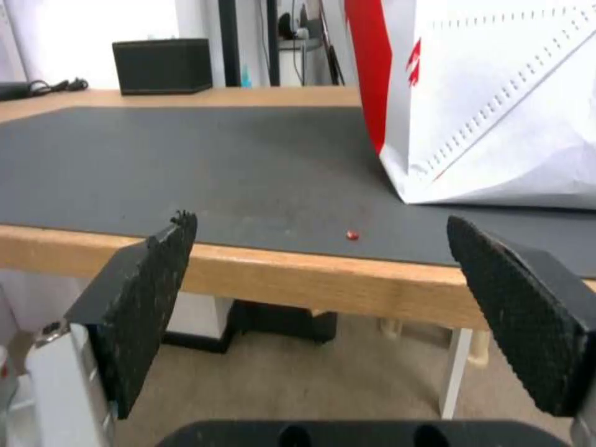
Along the viewing direction, how far away is the point at (x=544, y=280)?
8.2 cm

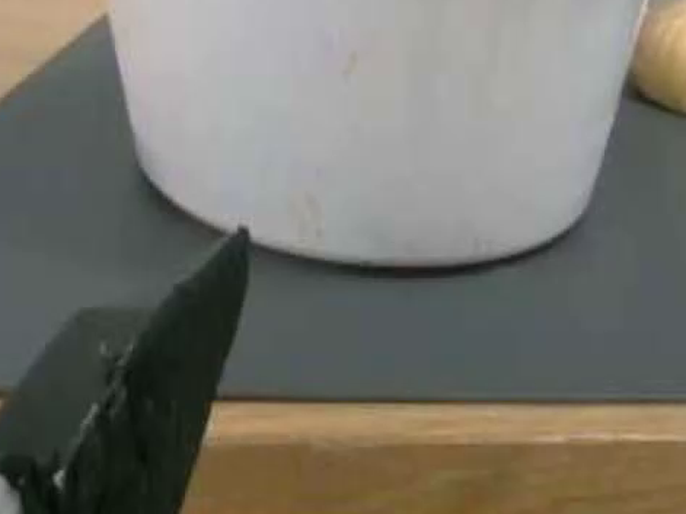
Along the viewing direction, how far away is the point at (x=326, y=243)?
24.5 cm

